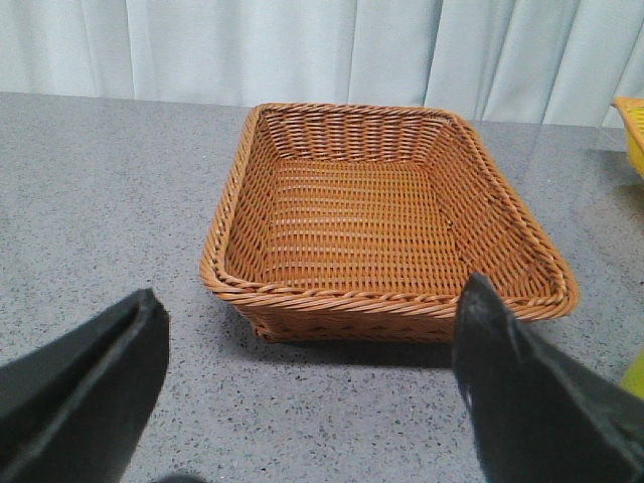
Measured in 3D, the distance from point (479, 169) to point (185, 240) is 27.8 cm.
Measured in 3D, the distance from point (537, 278) to point (566, 310) is 4.5 cm.
Measured in 3D, the distance from point (179, 286) to point (387, 92) is 47.3 cm.
